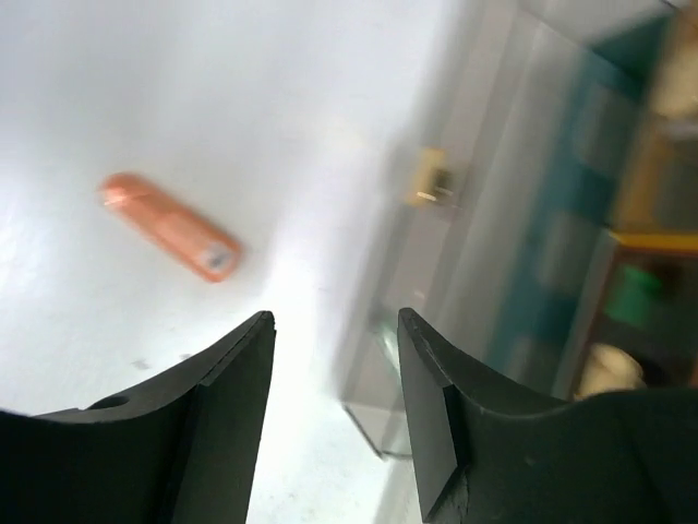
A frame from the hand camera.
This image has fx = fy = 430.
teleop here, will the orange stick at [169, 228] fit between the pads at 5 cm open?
yes
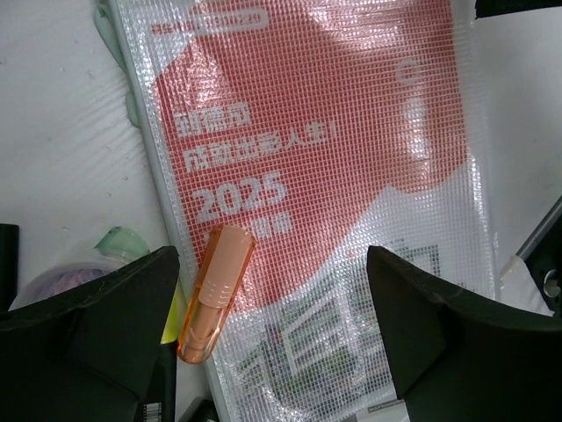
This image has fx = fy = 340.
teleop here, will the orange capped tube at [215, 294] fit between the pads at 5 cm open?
yes
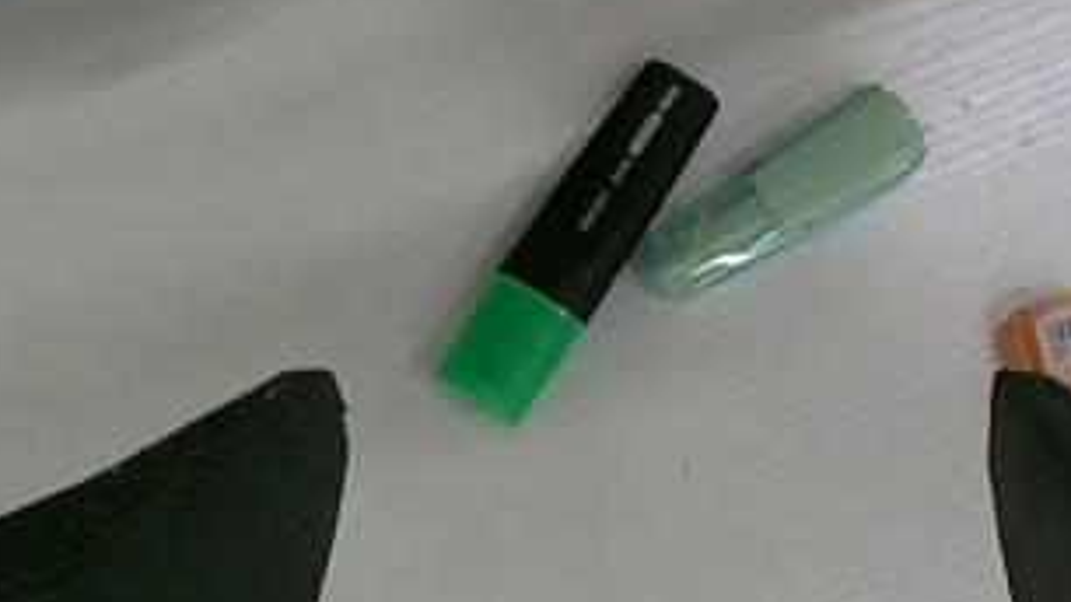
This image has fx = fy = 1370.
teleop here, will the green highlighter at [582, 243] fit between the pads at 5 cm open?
yes
